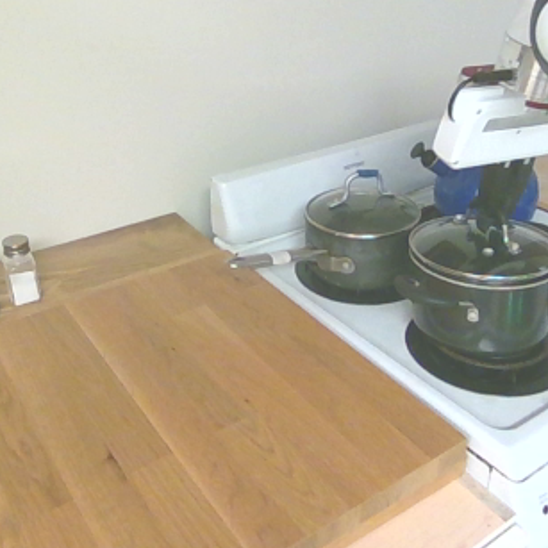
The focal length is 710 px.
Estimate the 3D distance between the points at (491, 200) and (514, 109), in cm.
11.9
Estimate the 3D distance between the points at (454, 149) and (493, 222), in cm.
13.9
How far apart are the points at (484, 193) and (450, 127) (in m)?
0.13
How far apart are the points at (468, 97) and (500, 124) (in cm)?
4.9
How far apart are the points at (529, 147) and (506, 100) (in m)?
0.07
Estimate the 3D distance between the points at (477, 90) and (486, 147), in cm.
6.1
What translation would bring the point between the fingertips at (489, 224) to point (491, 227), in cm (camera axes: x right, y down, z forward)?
-0.3, 0.4, -1.4
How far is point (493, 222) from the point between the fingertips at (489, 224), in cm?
1.9
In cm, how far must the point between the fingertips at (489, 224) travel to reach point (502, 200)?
4.1
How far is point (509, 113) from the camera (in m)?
0.70
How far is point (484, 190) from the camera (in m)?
0.78
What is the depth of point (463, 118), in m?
0.68
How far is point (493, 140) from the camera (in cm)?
71.1
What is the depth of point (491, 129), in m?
0.70
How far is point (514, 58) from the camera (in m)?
0.68
